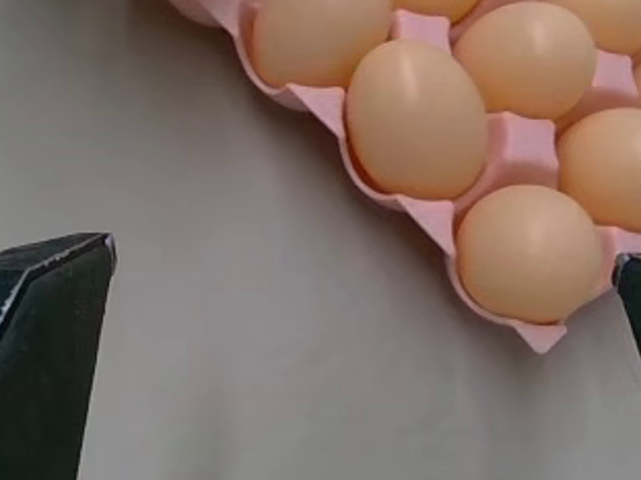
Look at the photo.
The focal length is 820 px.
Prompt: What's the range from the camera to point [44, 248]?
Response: Roughly 3.5in

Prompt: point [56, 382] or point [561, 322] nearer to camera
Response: Point [56, 382]

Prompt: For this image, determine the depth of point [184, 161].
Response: Roughly 9.8in

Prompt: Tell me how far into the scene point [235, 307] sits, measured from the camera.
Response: Roughly 8.9in

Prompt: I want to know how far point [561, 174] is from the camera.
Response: Roughly 9.6in

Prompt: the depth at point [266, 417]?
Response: Roughly 8.4in

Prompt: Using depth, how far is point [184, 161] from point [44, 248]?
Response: Roughly 6.3in

